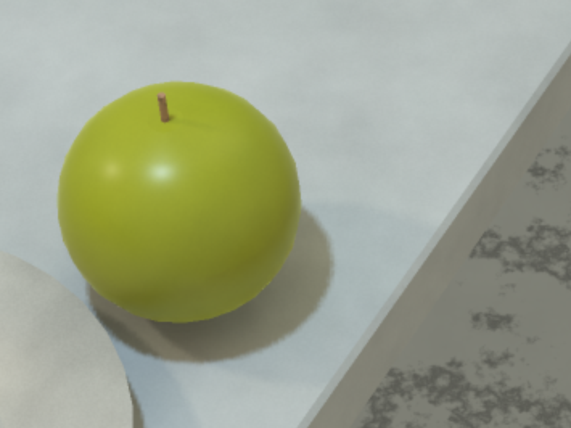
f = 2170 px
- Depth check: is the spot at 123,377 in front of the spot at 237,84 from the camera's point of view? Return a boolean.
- true
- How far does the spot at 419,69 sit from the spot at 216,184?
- The Euclidean distance from the spot at 216,184 to the spot at 419,69 measures 0.144m.
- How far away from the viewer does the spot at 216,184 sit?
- In this image, the depth of the spot at 216,184 is roughly 0.643m.
